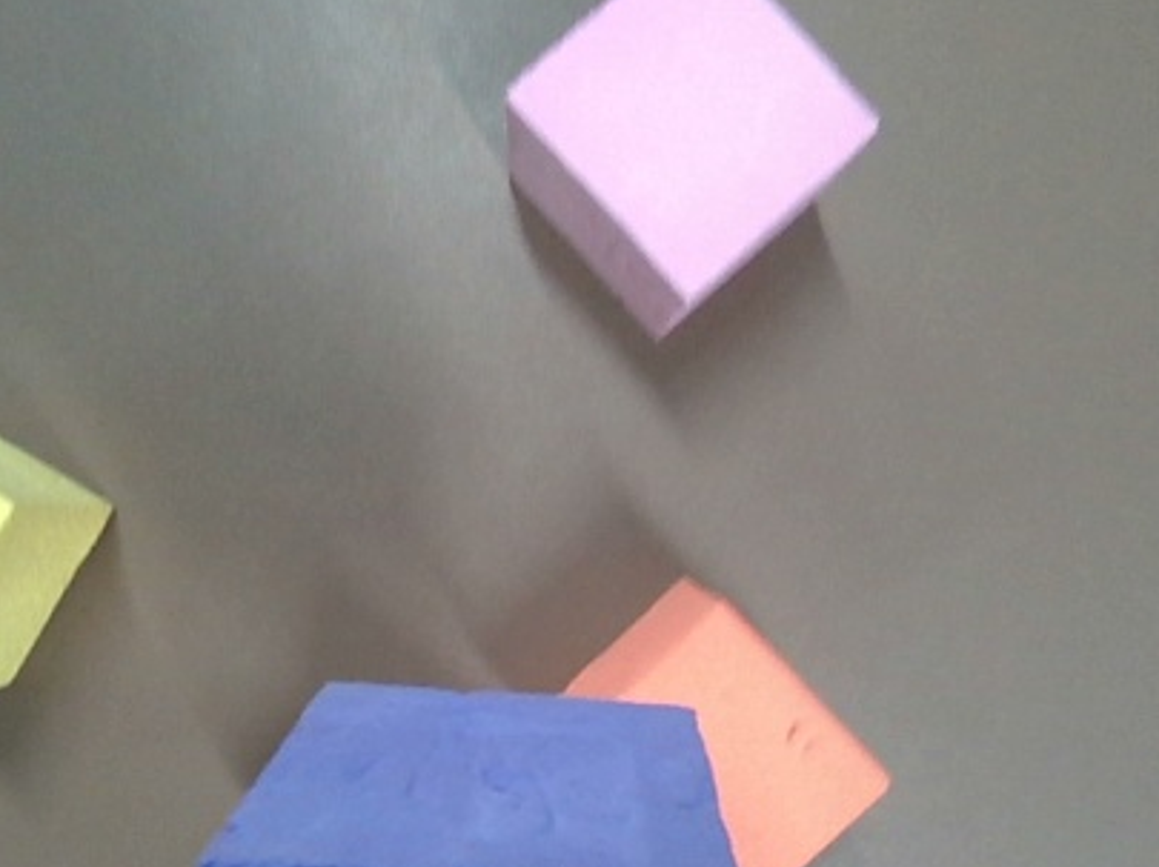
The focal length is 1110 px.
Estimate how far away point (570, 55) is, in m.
0.25
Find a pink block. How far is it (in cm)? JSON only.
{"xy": [688, 121], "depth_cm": 24.8}
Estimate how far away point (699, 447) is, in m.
0.31
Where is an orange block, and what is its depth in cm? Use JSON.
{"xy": [794, 779], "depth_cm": 25.6}
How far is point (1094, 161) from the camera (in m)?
0.31
